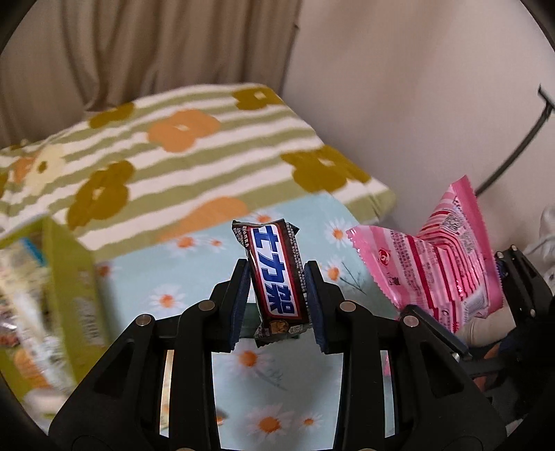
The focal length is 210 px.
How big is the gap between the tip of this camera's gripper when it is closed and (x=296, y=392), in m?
0.206

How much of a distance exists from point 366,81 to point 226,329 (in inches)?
35.22

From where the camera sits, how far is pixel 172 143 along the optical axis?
67.0 centimetres

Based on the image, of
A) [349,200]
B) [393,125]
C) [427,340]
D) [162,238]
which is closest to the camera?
[427,340]

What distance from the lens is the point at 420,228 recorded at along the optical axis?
2.164ft

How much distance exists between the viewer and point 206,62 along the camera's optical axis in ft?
3.100

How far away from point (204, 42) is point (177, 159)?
2.486ft

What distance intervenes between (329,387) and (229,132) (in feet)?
2.623

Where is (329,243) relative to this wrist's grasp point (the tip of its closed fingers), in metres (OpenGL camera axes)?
(0.082, -0.016, -0.202)

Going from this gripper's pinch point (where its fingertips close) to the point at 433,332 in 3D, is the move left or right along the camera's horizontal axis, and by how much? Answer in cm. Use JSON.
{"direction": "right", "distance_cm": 5.8}

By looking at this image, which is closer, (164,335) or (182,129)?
(164,335)

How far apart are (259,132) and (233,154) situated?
154 mm

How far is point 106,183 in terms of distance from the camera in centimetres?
52.3

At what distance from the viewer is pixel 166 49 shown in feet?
2.430

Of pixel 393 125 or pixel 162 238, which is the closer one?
pixel 162 238

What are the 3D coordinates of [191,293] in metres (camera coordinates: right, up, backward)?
(-0.116, -0.109, -0.255)

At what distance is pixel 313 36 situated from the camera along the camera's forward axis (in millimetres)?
788

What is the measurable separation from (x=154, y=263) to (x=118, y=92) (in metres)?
1.112

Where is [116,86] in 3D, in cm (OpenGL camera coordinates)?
(-86.3, 66.8, -74.0)

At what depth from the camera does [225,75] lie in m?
1.073

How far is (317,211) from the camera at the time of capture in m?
0.367

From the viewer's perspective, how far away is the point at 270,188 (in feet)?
1.844

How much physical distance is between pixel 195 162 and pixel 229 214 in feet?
0.883

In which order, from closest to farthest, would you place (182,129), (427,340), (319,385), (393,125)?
(427,340), (319,385), (393,125), (182,129)

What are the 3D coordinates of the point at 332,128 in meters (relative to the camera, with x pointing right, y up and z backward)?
(0.256, 0.395, -0.935)

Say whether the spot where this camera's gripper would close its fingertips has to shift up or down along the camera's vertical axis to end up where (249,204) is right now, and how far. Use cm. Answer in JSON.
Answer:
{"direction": "up", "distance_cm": 5.3}

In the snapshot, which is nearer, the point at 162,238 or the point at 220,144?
the point at 162,238
